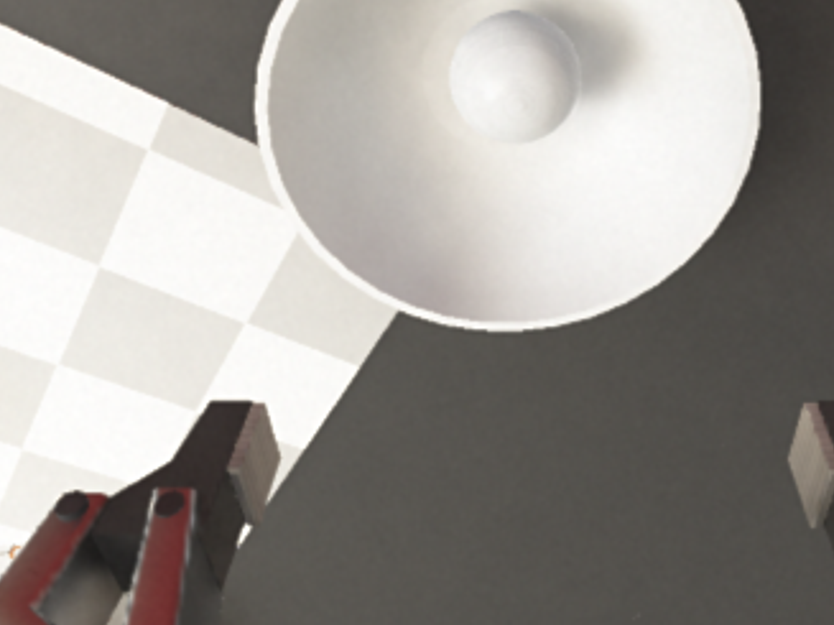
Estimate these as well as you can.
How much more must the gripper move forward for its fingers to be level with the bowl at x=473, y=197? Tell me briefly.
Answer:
13.4 cm from the fingertips.
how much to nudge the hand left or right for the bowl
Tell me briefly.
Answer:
Around 2.2 cm to the left.
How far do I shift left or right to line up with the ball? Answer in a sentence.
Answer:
It's 0.5 cm to the left.
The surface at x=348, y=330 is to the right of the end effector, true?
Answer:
No
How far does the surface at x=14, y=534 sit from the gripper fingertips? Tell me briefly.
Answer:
Something like 35.3 cm.
